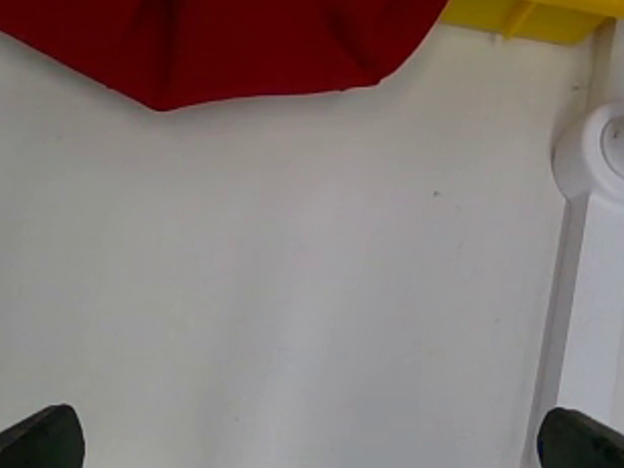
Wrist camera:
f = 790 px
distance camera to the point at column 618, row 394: 39.2 centimetres.
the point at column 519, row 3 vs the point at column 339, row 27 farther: The point at column 519, row 3.
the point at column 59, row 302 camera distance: 35.9 centimetres.
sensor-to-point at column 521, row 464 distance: 37.1 centimetres.
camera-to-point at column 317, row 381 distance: 36.7 centimetres.
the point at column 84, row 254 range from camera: 36.8 centimetres.
